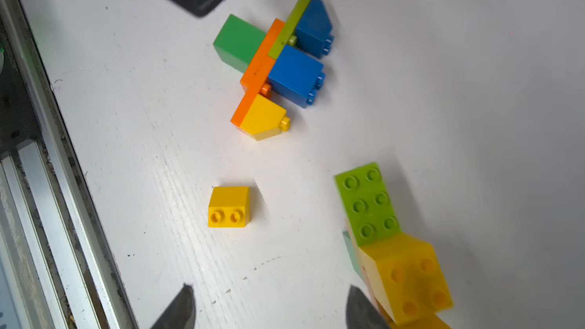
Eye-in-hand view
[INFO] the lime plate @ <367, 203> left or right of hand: right
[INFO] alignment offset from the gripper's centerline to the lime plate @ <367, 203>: right: 71 millimetres, then down: 25 millimetres
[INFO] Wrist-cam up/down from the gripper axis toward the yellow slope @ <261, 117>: up
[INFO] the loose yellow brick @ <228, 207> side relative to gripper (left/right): left
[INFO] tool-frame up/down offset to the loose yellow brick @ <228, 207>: down: 49 millimetres
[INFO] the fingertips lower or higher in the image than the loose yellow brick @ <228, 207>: lower
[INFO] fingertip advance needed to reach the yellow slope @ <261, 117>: 151 millimetres
